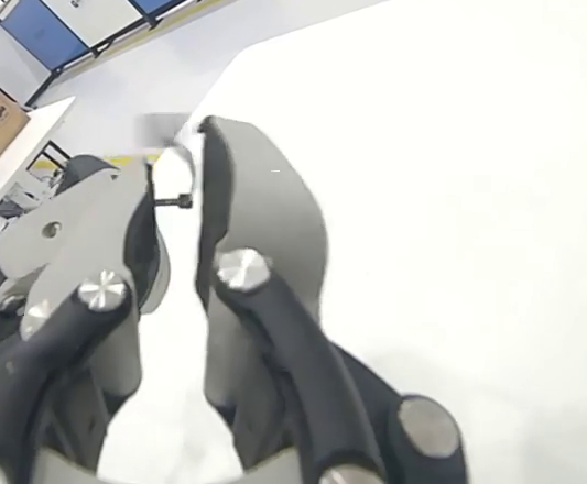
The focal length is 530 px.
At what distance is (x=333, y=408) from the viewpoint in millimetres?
77

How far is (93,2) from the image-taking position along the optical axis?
3557 millimetres

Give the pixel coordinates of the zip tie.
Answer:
(176, 202)

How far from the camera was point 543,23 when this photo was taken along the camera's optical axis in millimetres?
372

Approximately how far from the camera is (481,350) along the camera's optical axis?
0.890 ft

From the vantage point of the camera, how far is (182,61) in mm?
2742

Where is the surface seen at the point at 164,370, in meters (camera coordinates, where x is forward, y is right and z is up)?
(0.385, -0.098, -0.094)

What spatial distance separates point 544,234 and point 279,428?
24.3 centimetres

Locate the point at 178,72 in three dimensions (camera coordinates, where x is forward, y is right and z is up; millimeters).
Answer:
(2691, -635, 987)

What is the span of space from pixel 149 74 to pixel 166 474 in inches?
119.38

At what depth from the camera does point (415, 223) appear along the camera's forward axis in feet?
1.103

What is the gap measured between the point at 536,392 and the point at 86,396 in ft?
0.711

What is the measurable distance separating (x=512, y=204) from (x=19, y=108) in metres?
1.658

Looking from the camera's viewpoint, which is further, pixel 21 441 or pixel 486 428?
pixel 486 428

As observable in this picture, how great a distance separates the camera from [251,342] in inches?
3.25

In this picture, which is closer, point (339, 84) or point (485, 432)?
point (485, 432)

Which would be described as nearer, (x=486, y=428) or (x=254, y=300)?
(x=254, y=300)

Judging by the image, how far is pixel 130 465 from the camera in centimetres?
34.7
